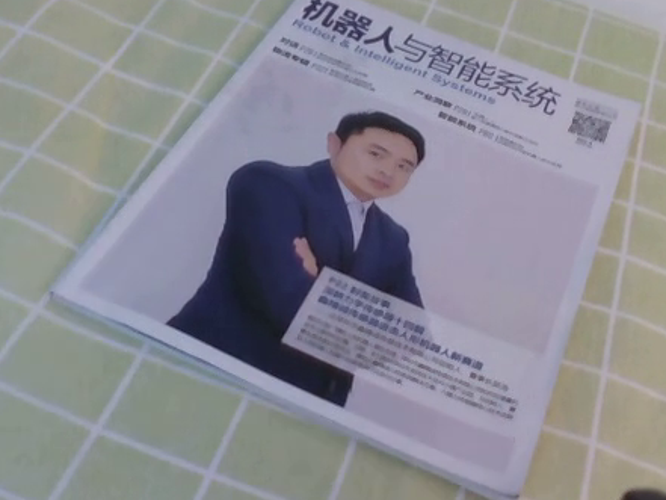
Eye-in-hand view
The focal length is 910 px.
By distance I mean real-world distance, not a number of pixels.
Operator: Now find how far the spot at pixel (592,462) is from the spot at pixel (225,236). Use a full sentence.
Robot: The 3D distance between the spot at pixel (225,236) and the spot at pixel (592,462) comes to 19.0 centimeters.
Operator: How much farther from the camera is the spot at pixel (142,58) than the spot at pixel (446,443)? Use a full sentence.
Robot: The spot at pixel (142,58) is farther from the camera than the spot at pixel (446,443) by 12.3 centimeters.
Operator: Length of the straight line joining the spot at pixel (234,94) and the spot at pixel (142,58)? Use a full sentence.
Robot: The distance separating the spot at pixel (234,94) and the spot at pixel (142,58) is roughly 5.4 centimeters.
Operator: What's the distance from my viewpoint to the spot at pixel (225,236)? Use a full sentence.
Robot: The distance from the camera to the spot at pixel (225,236) is 42.5 centimeters.
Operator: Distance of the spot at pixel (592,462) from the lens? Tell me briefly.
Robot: The spot at pixel (592,462) sits 38.4 centimeters from the camera.
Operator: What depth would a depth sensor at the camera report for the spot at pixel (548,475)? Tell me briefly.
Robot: The spot at pixel (548,475) sits 37.6 centimeters from the camera.
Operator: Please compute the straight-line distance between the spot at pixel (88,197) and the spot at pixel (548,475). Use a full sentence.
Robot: Taking depth into account, the spot at pixel (88,197) and the spot at pixel (548,475) are 24.0 centimeters apart.
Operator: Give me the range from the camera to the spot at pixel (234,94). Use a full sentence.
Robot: Seen from the camera, the spot at pixel (234,94) lies at a depth of 49.2 centimeters.
